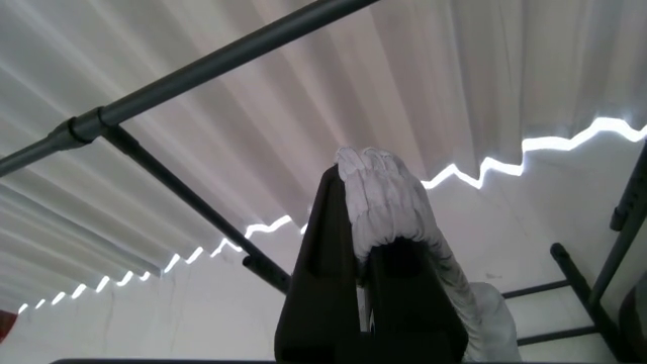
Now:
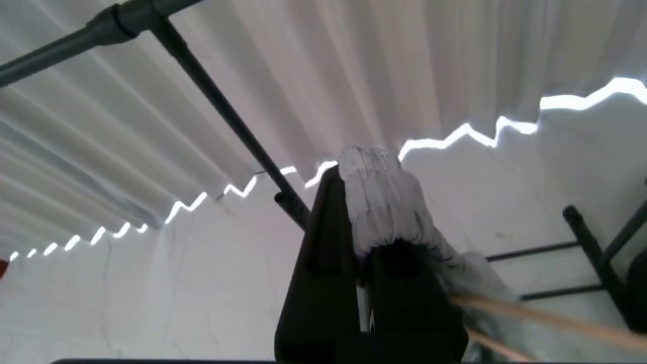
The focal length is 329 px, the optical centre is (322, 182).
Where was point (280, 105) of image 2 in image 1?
[267, 157]
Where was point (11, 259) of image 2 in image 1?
[20, 311]
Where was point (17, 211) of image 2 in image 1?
[26, 264]
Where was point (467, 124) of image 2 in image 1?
[453, 165]
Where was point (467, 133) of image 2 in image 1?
[453, 174]
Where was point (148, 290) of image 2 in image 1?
[147, 340]
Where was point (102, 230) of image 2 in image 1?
[106, 278]
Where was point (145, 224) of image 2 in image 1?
[147, 272]
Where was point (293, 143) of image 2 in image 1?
[283, 190]
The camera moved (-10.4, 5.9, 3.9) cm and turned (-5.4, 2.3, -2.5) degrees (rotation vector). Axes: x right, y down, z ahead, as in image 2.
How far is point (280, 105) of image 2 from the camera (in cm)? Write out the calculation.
In image 1: (267, 157)
Lens distortion: small
Without the rotation = (267, 157) rotated by (5.4, -2.3, 2.5) degrees = (254, 122)
Disparity in x = 254 − 280 = -26 px
Pixels from centre = 254 − 322 = -68 px
Depth = (focal length × move right − pixels from centre × move ahead) ÷ disparity = (329 × (-10.4) − (-68) × 3.9) ÷ (-26) = (-3421.6 − (-265.2)) ÷ (-26) = -3156.4 ÷ (-26) = 121.4 cm
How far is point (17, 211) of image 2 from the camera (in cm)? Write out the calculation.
In image 1: (26, 264)
Lens distortion: small
Without the rotation = (26, 264) rotated by (5.4, -2.3, 2.5) degrees = (4, 221)
Disparity in x = 4 − 17 = -13 px
Pixels from centre = 4 − 322 = -318 px
Depth = (focal length × move right − pixels from centre × move ahead) ÷ disparity = (329 × (-10.4) − (-318) × 3.9) ÷ (-13) = (-3421.6 − (-1240.2)) ÷ (-13) = -2181.4 ÷ (-13) = 167.8 cm
